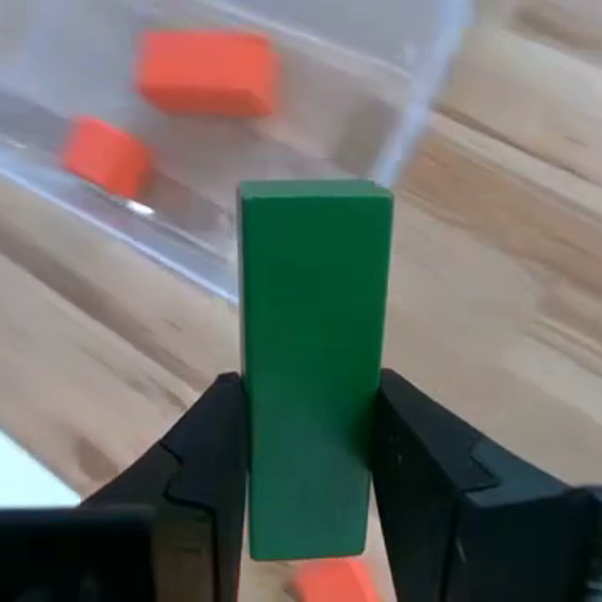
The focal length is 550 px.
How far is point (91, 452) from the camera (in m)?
0.294
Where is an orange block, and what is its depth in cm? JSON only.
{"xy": [104, 156], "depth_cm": 26.7}
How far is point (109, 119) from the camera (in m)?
0.306
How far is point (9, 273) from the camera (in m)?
0.318
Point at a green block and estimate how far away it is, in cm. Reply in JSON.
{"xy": [316, 224], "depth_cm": 8.6}
